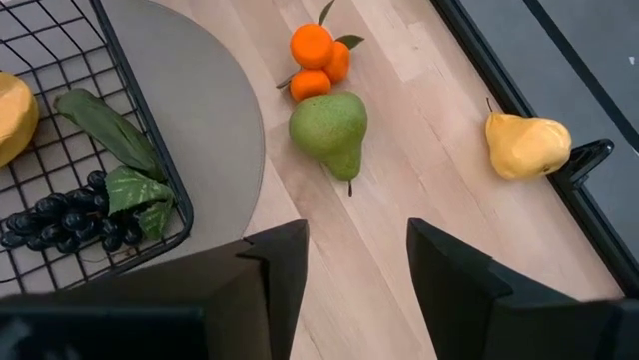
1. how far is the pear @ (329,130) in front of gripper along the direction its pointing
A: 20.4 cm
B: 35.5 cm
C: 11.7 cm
A
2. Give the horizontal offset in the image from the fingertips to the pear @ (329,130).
Left 0.3 cm
